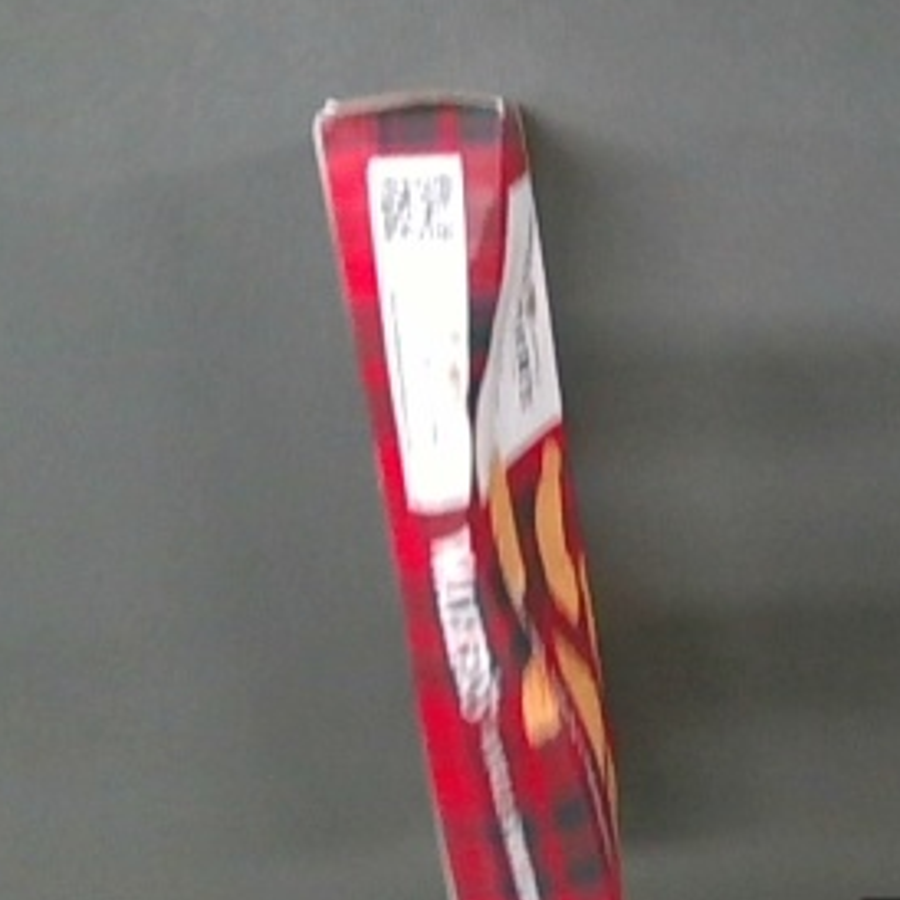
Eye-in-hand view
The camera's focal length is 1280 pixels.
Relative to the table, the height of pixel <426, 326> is 0.11 m.
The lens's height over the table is 0.38 m.
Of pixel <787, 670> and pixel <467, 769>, pixel <787, 670> is lower.
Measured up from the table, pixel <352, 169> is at 0.11 m.
